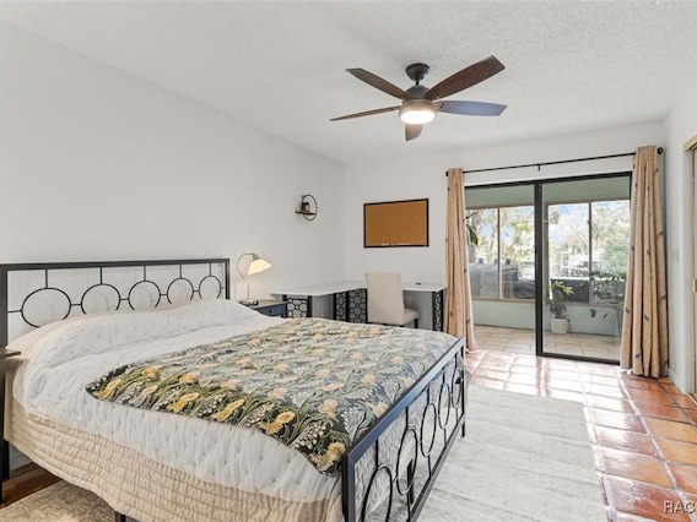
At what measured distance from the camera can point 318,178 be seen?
5.06m

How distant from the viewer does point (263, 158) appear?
4100 mm

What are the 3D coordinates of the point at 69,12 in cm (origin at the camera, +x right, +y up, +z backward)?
(-157, 140, -215)

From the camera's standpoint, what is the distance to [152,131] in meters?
3.00

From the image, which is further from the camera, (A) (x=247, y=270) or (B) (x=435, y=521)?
(A) (x=247, y=270)

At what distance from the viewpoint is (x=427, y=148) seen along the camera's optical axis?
187 inches

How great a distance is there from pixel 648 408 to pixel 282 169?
4.16 metres

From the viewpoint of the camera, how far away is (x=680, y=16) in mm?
2050

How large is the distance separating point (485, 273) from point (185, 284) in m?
4.27

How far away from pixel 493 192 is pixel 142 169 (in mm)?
4401

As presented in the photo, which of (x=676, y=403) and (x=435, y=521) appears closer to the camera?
(x=435, y=521)

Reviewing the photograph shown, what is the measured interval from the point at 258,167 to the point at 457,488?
11.2 feet

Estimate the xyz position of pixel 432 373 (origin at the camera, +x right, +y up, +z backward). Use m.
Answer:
(0.42, -0.56, -1.84)

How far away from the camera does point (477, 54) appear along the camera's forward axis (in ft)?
8.13

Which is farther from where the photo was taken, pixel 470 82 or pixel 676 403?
pixel 676 403

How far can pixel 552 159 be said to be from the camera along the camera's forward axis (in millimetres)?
4206

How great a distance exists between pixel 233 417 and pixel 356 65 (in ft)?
7.79

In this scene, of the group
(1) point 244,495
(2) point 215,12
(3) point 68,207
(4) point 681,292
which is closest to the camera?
(1) point 244,495

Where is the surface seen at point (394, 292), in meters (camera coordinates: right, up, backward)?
(0.53, -0.36, -4.24)

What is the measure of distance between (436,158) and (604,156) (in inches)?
75.0

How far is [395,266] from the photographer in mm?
5302

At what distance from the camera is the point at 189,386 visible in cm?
150

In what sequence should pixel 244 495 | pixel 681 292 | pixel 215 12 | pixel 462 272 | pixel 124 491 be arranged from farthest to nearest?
pixel 462 272 > pixel 681 292 > pixel 215 12 > pixel 124 491 > pixel 244 495
